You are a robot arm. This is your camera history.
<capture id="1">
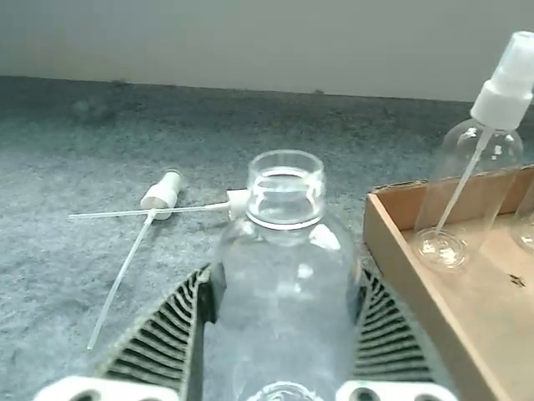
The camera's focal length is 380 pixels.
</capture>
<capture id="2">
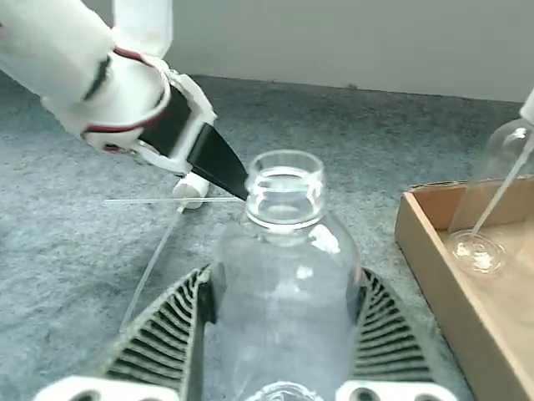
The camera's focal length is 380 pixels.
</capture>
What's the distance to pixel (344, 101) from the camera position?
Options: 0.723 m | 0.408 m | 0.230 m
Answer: 0.408 m
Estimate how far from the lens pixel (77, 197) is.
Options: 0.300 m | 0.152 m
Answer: 0.300 m
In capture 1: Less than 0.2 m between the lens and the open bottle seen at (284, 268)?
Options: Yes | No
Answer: Yes
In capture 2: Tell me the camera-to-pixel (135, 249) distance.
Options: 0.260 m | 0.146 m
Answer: 0.260 m
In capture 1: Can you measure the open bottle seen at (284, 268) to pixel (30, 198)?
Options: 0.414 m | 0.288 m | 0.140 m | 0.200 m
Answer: 0.288 m
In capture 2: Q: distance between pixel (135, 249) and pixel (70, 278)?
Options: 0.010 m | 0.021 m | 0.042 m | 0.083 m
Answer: 0.042 m
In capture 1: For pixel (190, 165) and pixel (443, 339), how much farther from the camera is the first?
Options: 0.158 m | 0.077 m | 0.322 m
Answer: 0.158 m
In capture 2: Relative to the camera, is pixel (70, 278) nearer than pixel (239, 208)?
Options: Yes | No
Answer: Yes
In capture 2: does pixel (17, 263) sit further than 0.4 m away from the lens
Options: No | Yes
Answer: No
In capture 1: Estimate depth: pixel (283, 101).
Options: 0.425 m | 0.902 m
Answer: 0.425 m
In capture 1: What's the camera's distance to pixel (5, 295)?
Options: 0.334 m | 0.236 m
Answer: 0.236 m
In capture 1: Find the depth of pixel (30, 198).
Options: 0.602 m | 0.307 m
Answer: 0.307 m
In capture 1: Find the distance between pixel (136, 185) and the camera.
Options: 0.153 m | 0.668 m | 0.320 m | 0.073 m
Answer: 0.320 m
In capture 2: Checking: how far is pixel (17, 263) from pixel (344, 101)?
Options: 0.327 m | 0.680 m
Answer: 0.327 m
